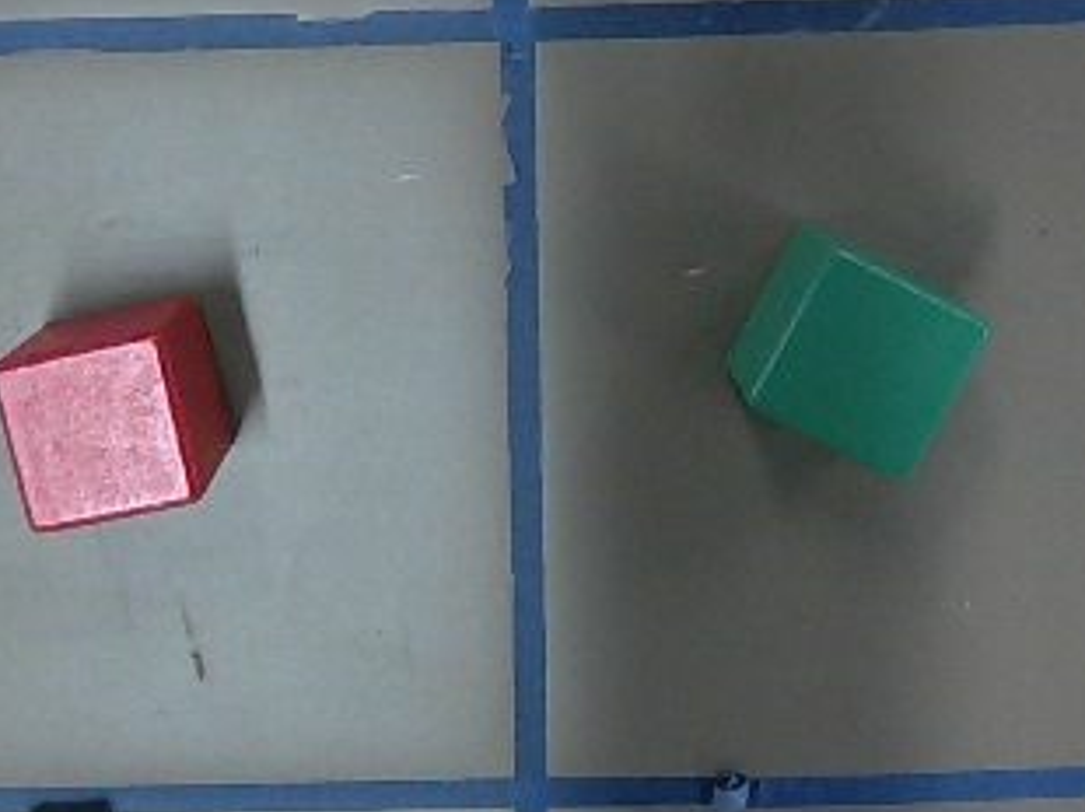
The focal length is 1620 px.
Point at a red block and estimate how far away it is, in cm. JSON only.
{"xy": [110, 411], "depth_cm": 43.8}
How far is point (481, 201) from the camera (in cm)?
47.6
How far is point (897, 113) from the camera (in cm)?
46.9
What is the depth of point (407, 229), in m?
0.478
